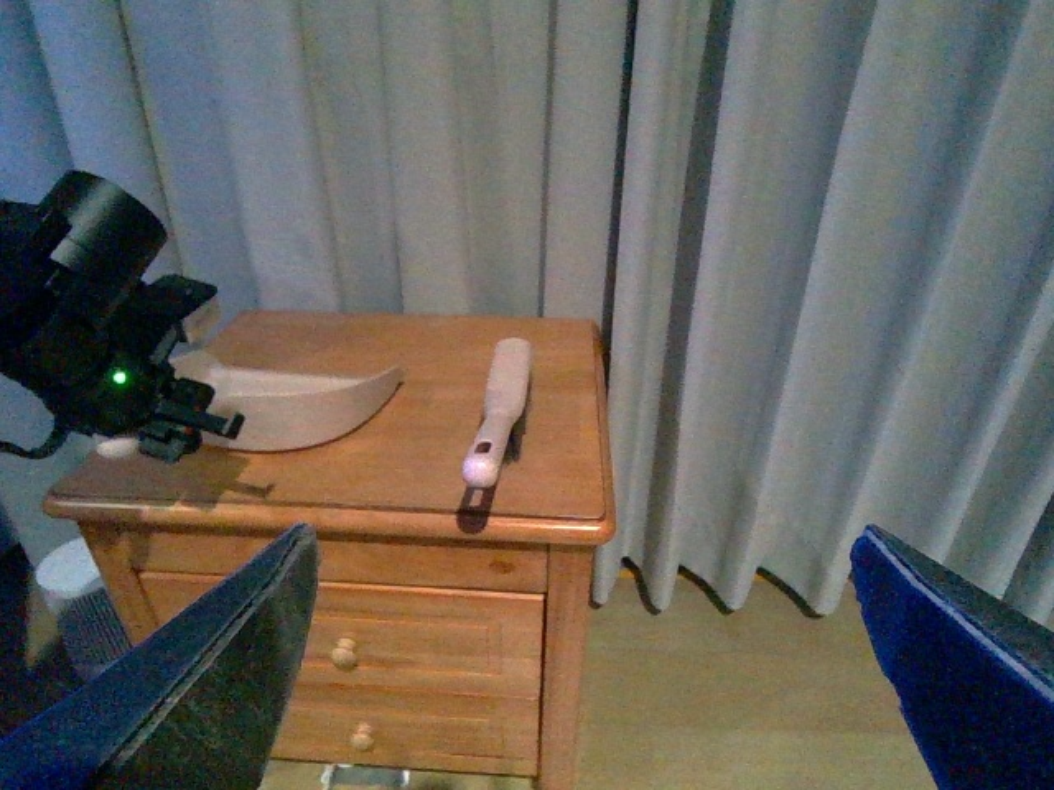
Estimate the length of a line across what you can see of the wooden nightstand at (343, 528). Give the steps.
Physical size ≈ 46.0 cm
Edges: (50, 493), (589, 558)
Apparent size = √((589 - 50)² + (558 - 493)²) = 543 px
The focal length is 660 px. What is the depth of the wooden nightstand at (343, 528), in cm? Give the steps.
Depth = focal length × physical size / apparent size = 660 × 46.0 / 543 = 55.9 cm
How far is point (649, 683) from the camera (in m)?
0.97
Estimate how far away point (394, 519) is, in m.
0.52
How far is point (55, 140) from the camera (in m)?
0.75
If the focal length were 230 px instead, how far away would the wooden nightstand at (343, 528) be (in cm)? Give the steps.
Depth = focal length × physical size / apparent size = 230 × 46.0 / 543 = 19.5 cm
